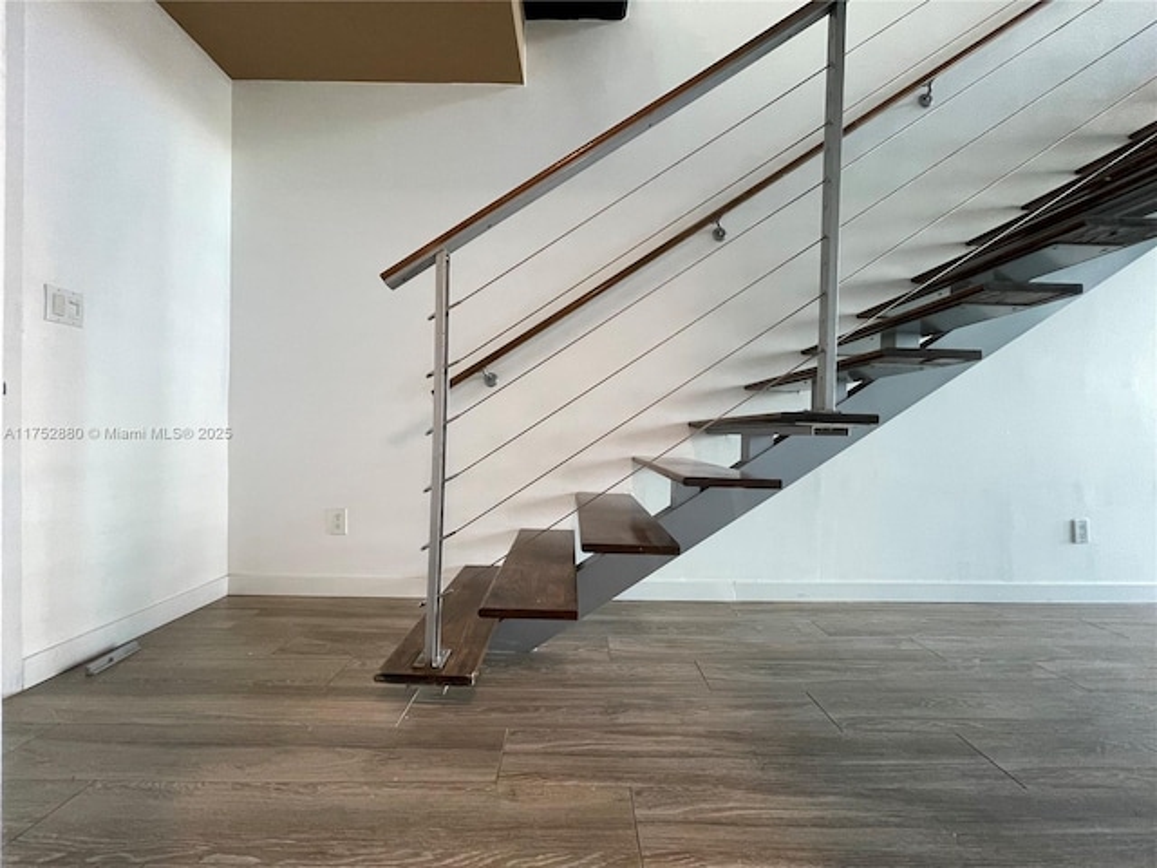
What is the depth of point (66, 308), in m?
1.81
